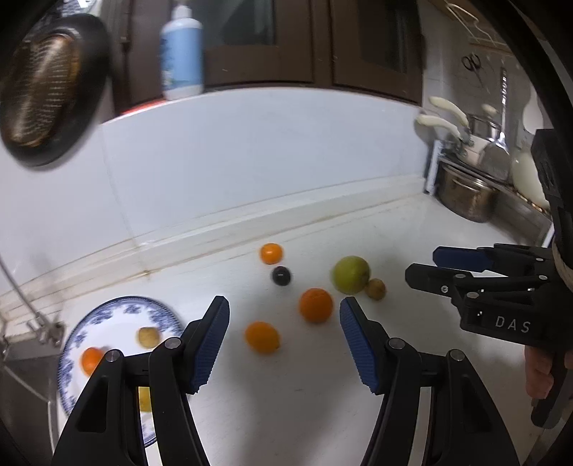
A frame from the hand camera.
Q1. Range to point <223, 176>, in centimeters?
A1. 31.7 centimeters

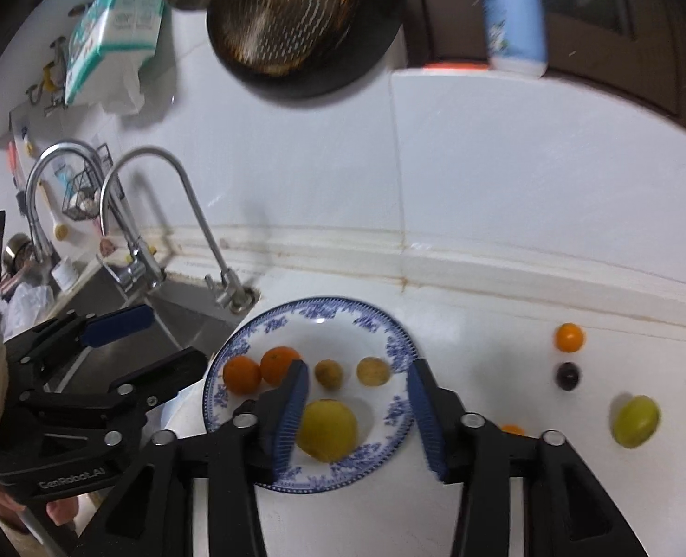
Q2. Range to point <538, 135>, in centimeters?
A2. 19.3 centimeters

